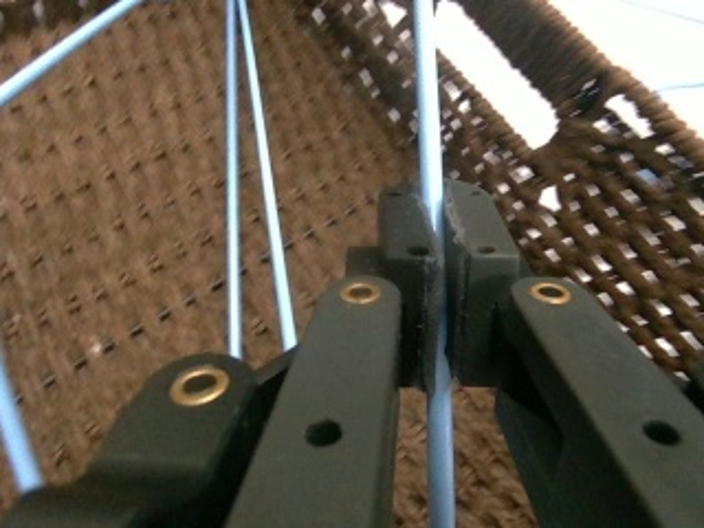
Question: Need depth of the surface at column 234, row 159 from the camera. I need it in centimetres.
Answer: 23.7

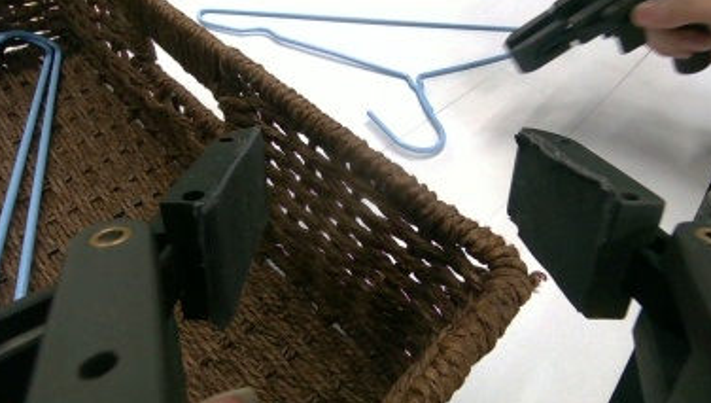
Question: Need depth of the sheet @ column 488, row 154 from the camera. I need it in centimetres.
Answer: 32.0

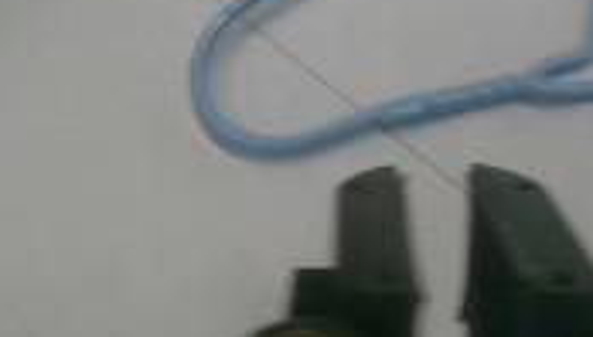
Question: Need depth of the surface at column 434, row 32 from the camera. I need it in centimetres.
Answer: 18.8

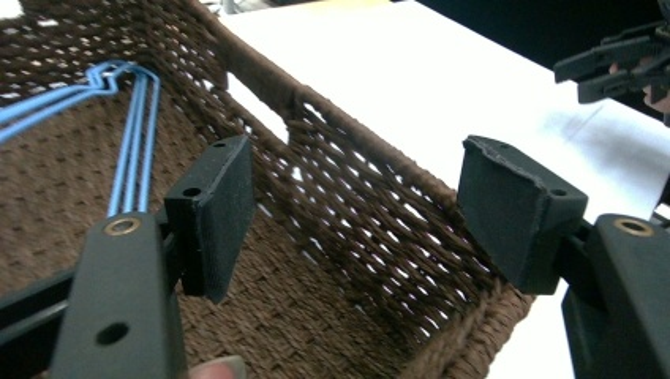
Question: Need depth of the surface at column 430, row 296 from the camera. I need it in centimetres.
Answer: 17.4

